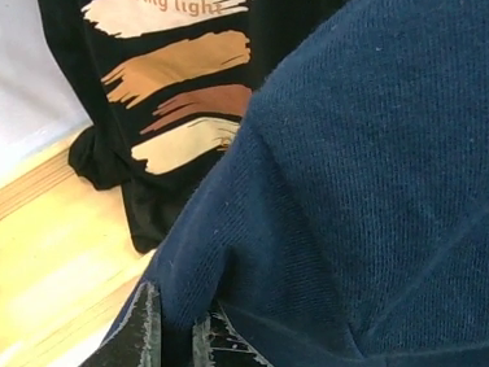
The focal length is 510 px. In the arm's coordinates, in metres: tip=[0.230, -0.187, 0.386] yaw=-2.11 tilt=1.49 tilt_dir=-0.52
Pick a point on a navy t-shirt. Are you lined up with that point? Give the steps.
Navy t-shirt: at (405, 183)
Going straight down, the gripper lands at: (181, 300)
Gap right in the picture ≈ 0.058 m
Gap up in the picture ≈ 0.003 m
Picture right, in the arm's axes = (cos(yaw), sin(yaw)) = (cos(-2.11), sin(-2.11)) = (-0.513, -0.858)
Picture up, in the arm's axes = (-sin(yaw), cos(yaw)) = (0.858, -0.513)
Move = gap right * picture right + gap up * picture up = 0.058 * (-0.513, -0.858) + 0.003 * (0.858, -0.513) = (-0.027, -0.051) m
Target = tip + move = (0.230, -0.187) + (-0.027, -0.051) = (0.203, -0.238) m
Length of the move = sqrt((-0.027)^2 + (-0.051)^2) = 0.058 m
Lined up (within 0.02 m)? 0.058 >= 0.02, so no
